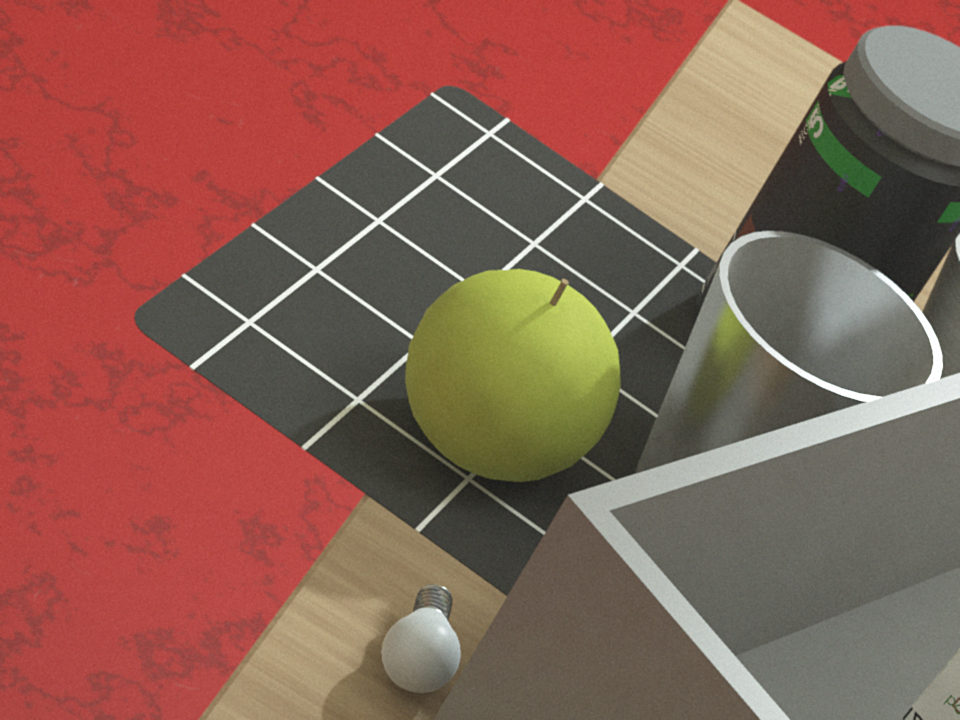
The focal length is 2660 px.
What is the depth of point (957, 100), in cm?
97.0
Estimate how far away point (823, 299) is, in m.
0.951
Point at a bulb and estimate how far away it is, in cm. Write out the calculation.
Pixel: (423, 644)
Opposite edges: (414, 606), (426, 691)
Size in pixels = sqrt((426 - 414)^2 + (691 - 606)^2) = 86 px
Physical size: about 2.8 cm
Distance from the camera = focal length * physical size / size in pixels = 2660 * 2.8 / 86 = 86.6 cm
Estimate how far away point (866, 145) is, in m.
0.962
